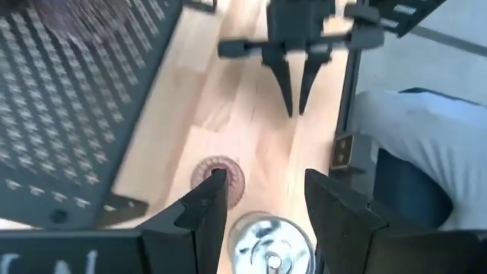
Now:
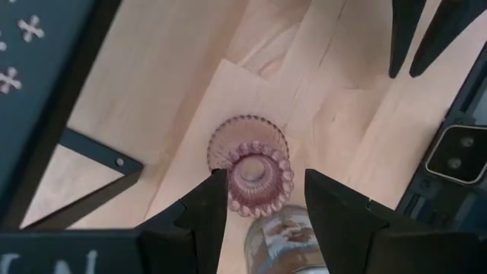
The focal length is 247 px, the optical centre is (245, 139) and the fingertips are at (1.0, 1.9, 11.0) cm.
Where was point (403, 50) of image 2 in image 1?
[290, 100]
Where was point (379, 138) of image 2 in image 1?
[299, 156]
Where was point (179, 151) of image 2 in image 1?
[171, 192]
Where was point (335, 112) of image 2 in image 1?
[267, 146]
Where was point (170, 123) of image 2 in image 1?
[163, 173]
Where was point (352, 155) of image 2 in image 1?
[285, 171]
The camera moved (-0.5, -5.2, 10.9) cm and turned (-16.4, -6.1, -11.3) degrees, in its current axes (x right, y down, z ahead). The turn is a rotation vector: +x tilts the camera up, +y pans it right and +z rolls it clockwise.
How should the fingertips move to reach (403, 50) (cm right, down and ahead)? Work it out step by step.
In image 1: (290, 100)
Lens distortion: small
Corrected for the turn = (290, 100) rotated by (16.4, 6.1, 11.3) degrees = (338, 34)
Parallax in x = 338 - 403 = -65 px
Pixels from centre = 338 - 245 = 93 px
Depth = (focal length × move right - pixels from centre × move ahead) / parallax = (247 × (-0.5) - 93 × 10.9) / (-65) = (-123.5 - 1013.7) / (-65) = -1137.2 / (-65) = 17.5 cm
Right of the camera ≈ 11.4 cm
Down from the camera ≈ -6.3 cm
From the fingertips = (right, down, depth) - fingertips = (11.4, -6.3, 17.5) - (1.0, 1.9, 11.0) = (10.4, -8.2, 6.5) cm
Would the fingertips close on that exact spot? no
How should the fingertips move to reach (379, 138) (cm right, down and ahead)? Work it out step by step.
In image 1: (299, 156)
Lens distortion: small
Corrected for the turn = (299, 156) rotated by (16.4, 6.1, 11.3) degrees = (331, 98)
Parallax in x = 331 - 379 = -48 px
Pixels from centre = 331 - 245 = 86 px
Depth = (focal length × move right - pixels from centre × move ahead) / parallax = (247 × (-0.5) - 86 × 10.9) / (-48) = (-123.5 - 937.4) / (-48) = -1060.9 / (-48) = 22.1 cm
Right of the camera = (x - centre x) × depth / focal length = (379 - 245) × 22.1 / 247 = 12.0 cm
Down from the camera = (y - centre y) × depth / focal length = (138 - 139) × 22.1 / 247 = -0.1 cm
From the fingertips = (right, down, depth) - fingertips = (12.0, -0.1, 22.1) - (1.0, 1.9, 11.0) = (11.0, -2.0, 11.1) cm
Would the fingertips close on that exact spot? no
